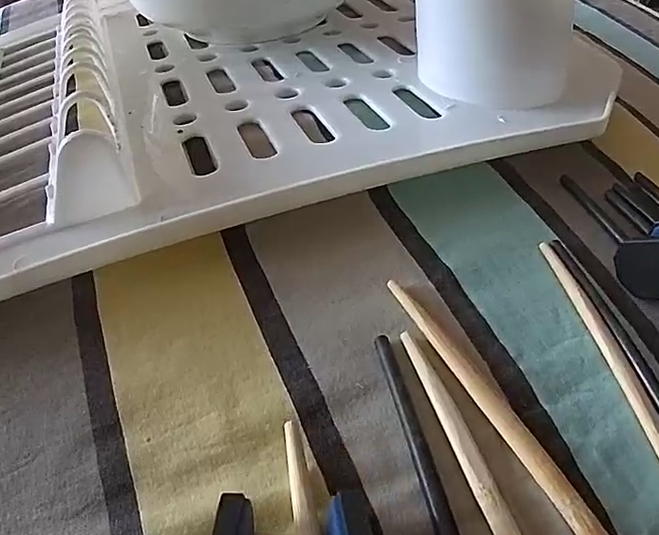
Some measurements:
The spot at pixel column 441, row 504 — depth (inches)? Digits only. 5
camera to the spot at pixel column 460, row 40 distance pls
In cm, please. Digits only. 22
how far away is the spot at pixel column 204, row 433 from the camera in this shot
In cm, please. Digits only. 14
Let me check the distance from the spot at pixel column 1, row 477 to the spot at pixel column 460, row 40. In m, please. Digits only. 0.22
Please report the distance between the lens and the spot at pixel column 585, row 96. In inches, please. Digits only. 9
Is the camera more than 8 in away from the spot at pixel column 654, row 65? Yep.
